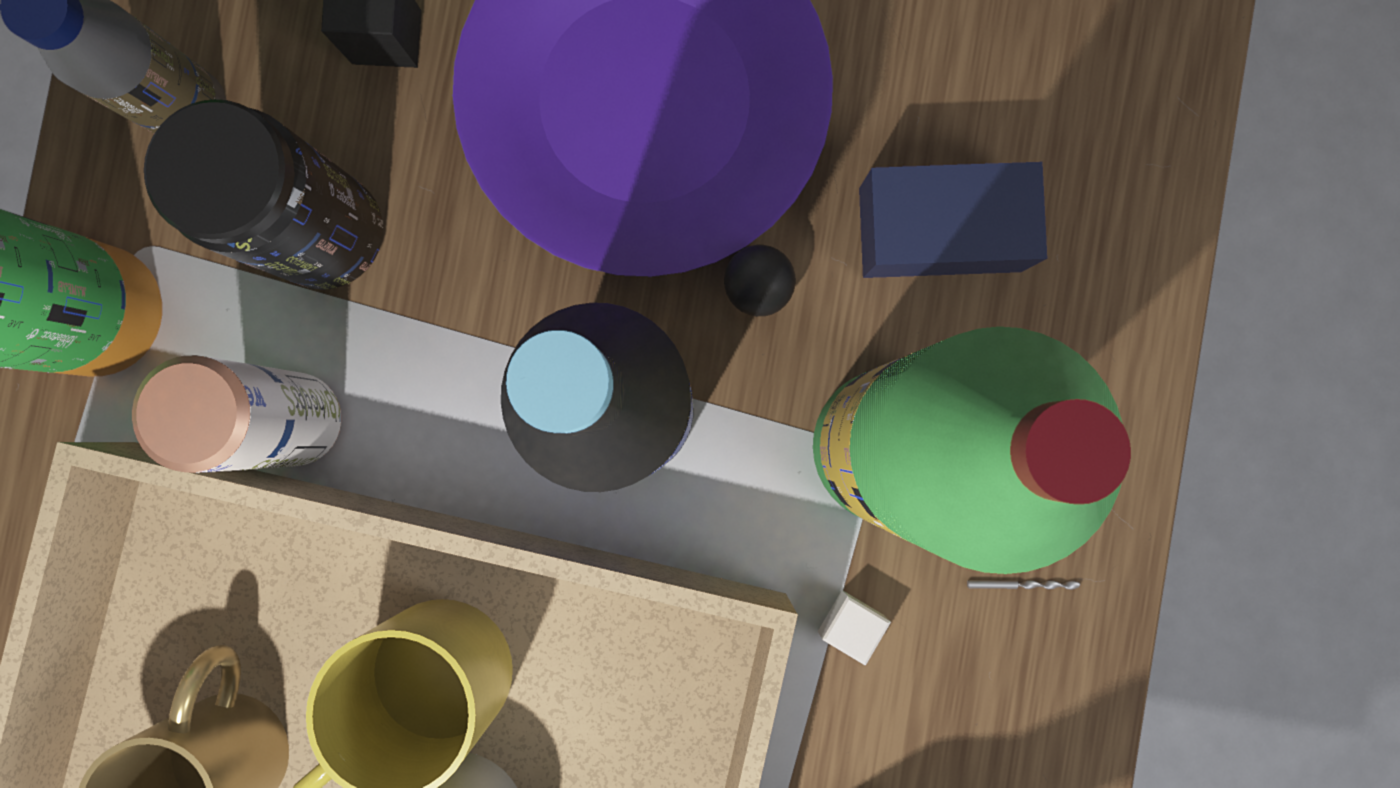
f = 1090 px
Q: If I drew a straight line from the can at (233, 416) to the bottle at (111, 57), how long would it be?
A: Estimated: 18.7 cm.
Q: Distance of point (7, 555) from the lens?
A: That's 62.0 cm.
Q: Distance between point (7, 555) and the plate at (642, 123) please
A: Close to 43.7 cm.
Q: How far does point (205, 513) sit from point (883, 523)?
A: roughly 38.9 cm
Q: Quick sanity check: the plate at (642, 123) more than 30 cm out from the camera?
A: yes
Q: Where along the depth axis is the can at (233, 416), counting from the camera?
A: Roughly 48.9 cm from the viewpoint.
